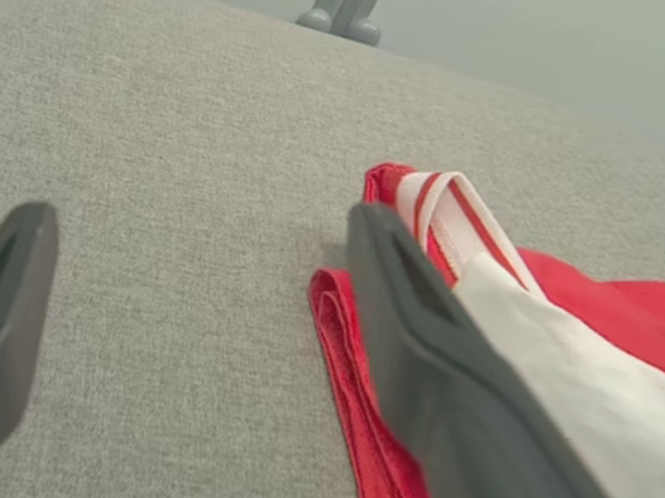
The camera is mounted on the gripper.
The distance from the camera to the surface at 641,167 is 49 cm.
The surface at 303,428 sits 24 cm from the camera.
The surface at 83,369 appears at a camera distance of 21 cm.
